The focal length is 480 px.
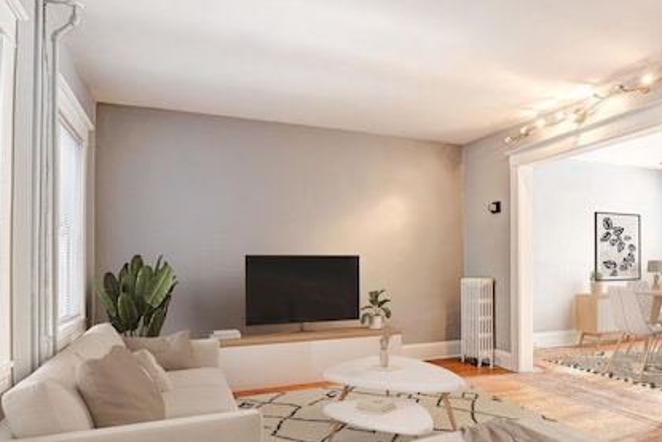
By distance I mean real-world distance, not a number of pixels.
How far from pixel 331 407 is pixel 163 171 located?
2994 mm

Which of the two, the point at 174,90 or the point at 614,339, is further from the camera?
the point at 614,339

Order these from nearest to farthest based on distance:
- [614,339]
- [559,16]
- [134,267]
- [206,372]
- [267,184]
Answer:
[559,16] < [206,372] < [134,267] < [267,184] < [614,339]

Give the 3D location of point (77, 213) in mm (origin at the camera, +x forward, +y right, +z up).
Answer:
(4283, -2054, 43)

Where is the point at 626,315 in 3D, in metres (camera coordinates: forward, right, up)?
(4.68, 3.13, -0.99)

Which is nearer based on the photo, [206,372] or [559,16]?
[559,16]

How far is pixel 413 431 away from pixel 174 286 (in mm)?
2981

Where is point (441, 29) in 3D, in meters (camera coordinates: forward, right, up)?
(3.08, 0.71, 1.20)

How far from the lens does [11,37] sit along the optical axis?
249cm

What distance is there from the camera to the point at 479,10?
2834mm

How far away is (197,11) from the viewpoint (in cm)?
306

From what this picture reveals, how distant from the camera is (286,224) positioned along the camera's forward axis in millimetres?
5219

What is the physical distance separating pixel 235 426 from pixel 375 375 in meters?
1.48

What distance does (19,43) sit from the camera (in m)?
2.60

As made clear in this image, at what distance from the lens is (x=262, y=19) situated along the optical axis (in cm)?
311

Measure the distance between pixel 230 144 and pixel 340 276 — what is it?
1757 mm

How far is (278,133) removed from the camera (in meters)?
5.30

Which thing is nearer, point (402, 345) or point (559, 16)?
point (559, 16)

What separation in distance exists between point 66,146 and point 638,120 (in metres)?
4.45

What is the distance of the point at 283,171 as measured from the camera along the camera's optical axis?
17.3ft

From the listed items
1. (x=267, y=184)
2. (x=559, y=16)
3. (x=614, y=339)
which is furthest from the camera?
(x=614, y=339)

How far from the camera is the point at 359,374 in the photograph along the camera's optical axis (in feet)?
10.5

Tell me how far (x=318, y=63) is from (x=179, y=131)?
1.91 meters
